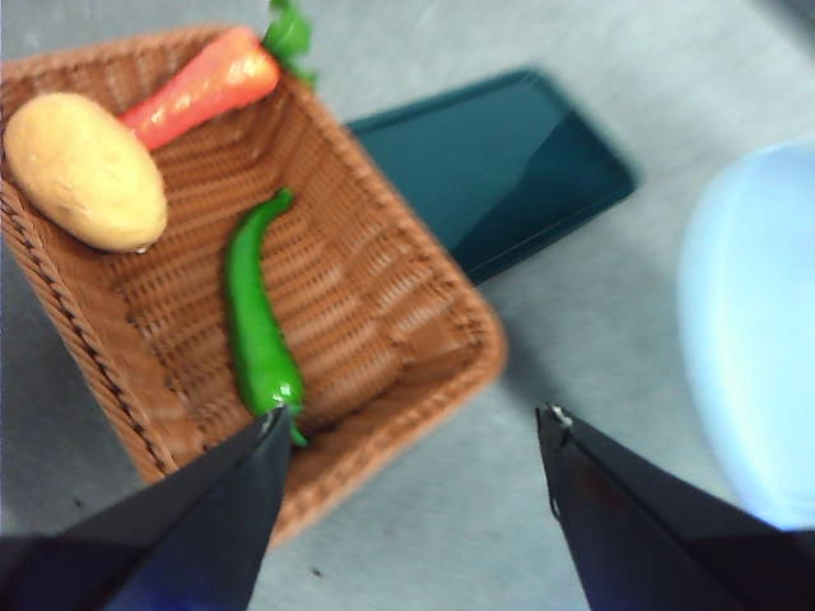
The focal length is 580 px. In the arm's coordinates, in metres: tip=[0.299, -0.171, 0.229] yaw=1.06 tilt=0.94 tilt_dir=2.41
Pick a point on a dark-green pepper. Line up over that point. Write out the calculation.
Dark-green pepper: pixel (257, 325)
Spot straight below the gripper: (306, 558)
Gap right in the picture ≈ -0.043 m
Gap up in the picture ≈ 0.109 m
Picture right, in the arm's axes = (cos(yaw), sin(yaw)) = (cos(1.06), sin(1.06)) = (0.489, 0.872)
Picture up, in the arm's axes = (-sin(yaw), cos(yaw)) = (-0.872, 0.489)
Move = gap right × picture right + gap up × picture up = -0.043 × (0.489, 0.872) + 0.109 × (-0.872, 0.489) = (-0.116, 0.016) m
Target = tip + move = (0.299, -0.171) + (-0.116, 0.016) = (0.183, -0.155) m
Length of the move = √((-0.116)² + 0.016²) = 0.117 m
Lined up before the move (within 0.02 m)? 0.117 ≥ 0.02, so no
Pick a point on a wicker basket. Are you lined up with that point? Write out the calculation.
Wicker basket: pixel (420, 293)
Spot straight below the gripper: (306, 558)
Gap right in the picture ≈ 0.047 m
Gap up in the picture ≈ 0.142 m
Picture right, in the arm's axes = (cos(yaw), sin(yaw)) = (cos(1.06), sin(1.06)) = (0.489, 0.872)
Picture up, in the arm's axes = (-sin(yaw), cos(yaw)) = (-0.872, 0.489)
Move = gap right × picture right + gap up × picture up = 0.047 × (0.489, 0.872) + 0.142 × (-0.872, 0.489) = (-0.101, 0.110) m
Target = tip + move = (0.299, -0.171) + (-0.101, 0.110) = (0.198, -0.061) m
Length of the move = √((-0.101)² + 0.110²) = 0.149 m
Lined up (within 0.02 m)? 0.149 ≥ 0.02, so no
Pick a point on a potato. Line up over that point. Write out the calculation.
Potato: pixel (88, 172)
Spot straight below the gripper: (306, 558)
Gap right in the picture ≈ -0.133 m
Gap up in the picture ≈ 0.162 m
Picture right, in the arm's axes = (cos(yaw), sin(yaw)) = (cos(1.06), sin(1.06)) = (0.489, 0.872)
Picture up, in the arm's axes = (-sin(yaw), cos(yaw)) = (-0.872, 0.489)
Move = gap right × picture right + gap up × picture up = -0.133 × (0.489, 0.872) + 0.162 × (-0.872, 0.489) = (-0.206, -0.037) m
Target = tip + move = (0.299, -0.171) + (-0.206, -0.037) = (0.093, -0.208) m
Length of the move = √((-0.206)² + (-0.037)²) = 0.209 m
Lined up before the move (within 0.02 m)? 0.209 ≥ 0.02, so no
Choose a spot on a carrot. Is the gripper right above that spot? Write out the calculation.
Carrot: pixel (205, 87)
Spot straight below the gripper: (306, 558)
Gap right in the picture ≈ -0.093 m
Gap up in the picture ≈ 0.250 m
Picture right, in the arm's axes = (cos(yaw), sin(yaw)) = (cos(1.06), sin(1.06)) = (0.489, 0.872)
Picture up, in the arm's axes = (-sin(yaw), cos(yaw)) = (-0.872, 0.489)
Move = gap right × picture right + gap up × picture up = -0.093 × (0.489, 0.872) + 0.250 × (-0.872, 0.489) = (-0.263, 0.041) m
Target = tip + move = (0.299, -0.171) + (-0.263, 0.041) = (0.036, -0.130) m
Length of the move = √((-0.263)² + 0.041²) = 0.266 m
Lined up (within 0.02 m)? 0.266 ≥ 0.02, so no
